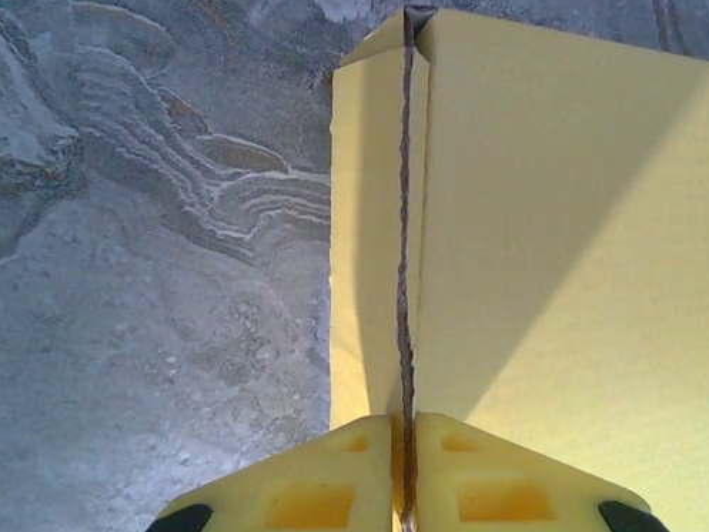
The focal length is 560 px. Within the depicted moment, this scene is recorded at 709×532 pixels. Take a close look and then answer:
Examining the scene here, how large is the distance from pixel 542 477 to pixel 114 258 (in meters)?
0.08

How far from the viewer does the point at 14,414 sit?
99 mm

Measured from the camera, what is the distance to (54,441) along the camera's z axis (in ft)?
0.33

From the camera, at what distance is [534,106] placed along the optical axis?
0.10 meters

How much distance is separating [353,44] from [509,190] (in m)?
0.04

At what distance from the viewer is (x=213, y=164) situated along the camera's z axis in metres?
0.10

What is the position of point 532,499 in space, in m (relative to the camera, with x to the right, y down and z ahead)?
(0.022, 0.028, 0.067)

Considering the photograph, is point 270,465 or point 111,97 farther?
point 111,97

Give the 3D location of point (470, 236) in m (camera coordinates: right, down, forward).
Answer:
(0.020, -0.005, 0.098)

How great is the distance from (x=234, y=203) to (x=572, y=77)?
68mm

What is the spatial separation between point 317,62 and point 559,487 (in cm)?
8.5

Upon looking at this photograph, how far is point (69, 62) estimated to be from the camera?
3.64 inches

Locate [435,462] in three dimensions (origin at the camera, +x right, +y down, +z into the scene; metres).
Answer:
(0.011, 0.026, 0.073)

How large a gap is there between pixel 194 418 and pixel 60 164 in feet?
0.17

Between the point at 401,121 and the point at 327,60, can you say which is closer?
the point at 401,121

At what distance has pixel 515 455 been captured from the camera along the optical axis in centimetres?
7.4

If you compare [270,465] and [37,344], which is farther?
[37,344]

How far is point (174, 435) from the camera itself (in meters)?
0.11

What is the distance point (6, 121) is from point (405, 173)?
6.4cm

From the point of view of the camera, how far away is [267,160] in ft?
0.35

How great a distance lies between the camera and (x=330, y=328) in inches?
4.67
